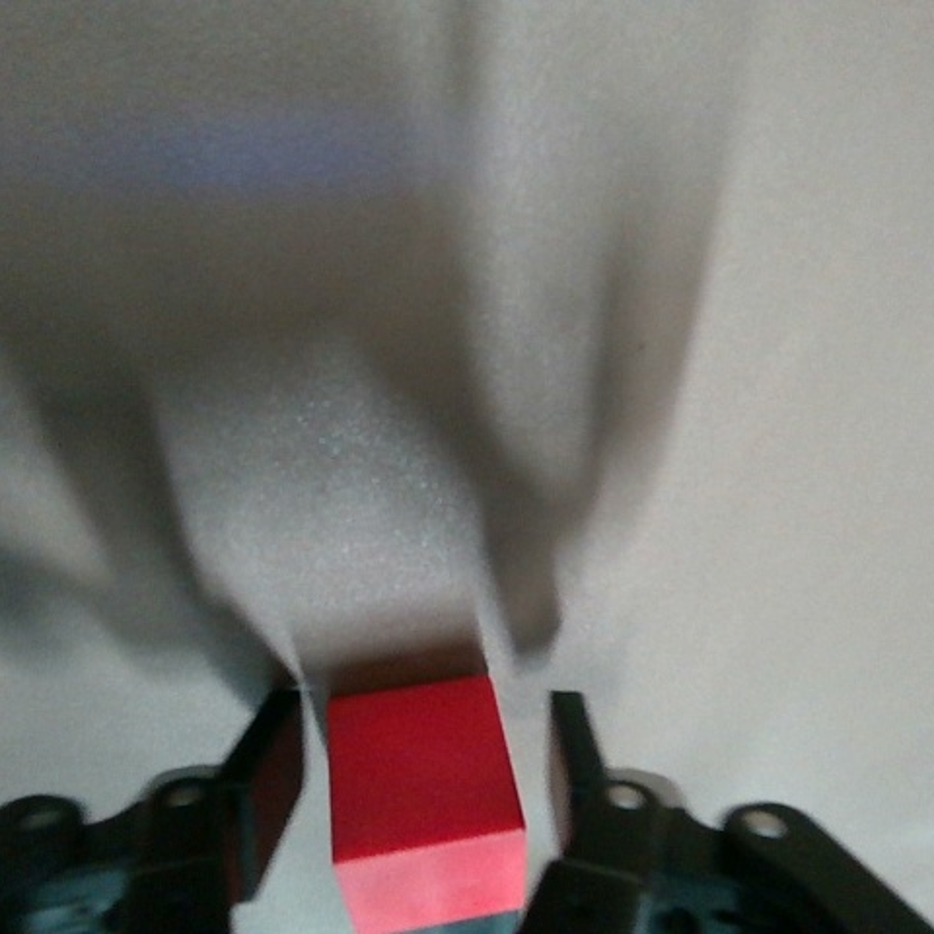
The gap from the gripper tips to the red cube seen at x=429, y=827 is around 37 mm.
